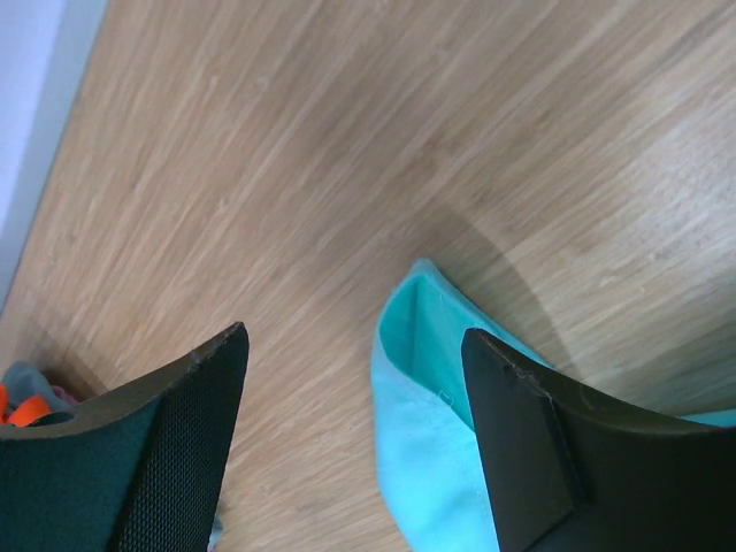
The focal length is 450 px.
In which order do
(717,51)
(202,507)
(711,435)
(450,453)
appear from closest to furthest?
1. (711,435)
2. (202,507)
3. (717,51)
4. (450,453)

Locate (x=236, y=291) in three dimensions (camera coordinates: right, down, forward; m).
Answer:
(-0.075, 0.007, 0.255)

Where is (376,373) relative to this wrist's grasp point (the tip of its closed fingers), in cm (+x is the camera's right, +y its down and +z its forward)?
(0.7, 2.4, 5.3)

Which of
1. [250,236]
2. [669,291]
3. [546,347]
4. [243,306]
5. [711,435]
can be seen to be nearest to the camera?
[711,435]

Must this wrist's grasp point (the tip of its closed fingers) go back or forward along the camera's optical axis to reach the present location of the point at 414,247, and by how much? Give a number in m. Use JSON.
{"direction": "forward", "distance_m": 0.052}

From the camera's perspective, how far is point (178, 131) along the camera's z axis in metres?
0.228

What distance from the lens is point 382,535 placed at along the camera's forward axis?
28.9 centimetres

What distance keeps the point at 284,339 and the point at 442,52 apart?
0.166 metres

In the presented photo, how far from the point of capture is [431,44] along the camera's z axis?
0.166 meters

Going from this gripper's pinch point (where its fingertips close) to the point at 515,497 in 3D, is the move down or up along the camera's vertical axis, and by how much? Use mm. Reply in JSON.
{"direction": "down", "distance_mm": 31}

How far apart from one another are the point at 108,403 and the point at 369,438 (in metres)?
0.195

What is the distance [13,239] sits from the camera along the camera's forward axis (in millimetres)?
331

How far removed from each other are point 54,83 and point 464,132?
229mm

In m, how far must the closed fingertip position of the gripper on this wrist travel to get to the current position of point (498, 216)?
0.077

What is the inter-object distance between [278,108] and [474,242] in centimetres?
10.4

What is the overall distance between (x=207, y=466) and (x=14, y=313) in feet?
1.195

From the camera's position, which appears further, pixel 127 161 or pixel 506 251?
pixel 127 161

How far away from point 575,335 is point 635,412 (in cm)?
11.5

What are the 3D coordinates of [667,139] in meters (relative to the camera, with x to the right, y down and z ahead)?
(0.099, -0.046, 0.148)

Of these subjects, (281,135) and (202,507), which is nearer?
(202,507)

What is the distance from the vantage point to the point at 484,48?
0.160 m

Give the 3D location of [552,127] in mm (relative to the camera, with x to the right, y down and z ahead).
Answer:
(66, -54, 161)

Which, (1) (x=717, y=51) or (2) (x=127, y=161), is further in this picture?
(2) (x=127, y=161)

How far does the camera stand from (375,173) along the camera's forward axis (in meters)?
0.195

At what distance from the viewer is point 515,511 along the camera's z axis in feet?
0.331

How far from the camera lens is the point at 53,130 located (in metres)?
0.264

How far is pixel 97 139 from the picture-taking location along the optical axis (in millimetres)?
253
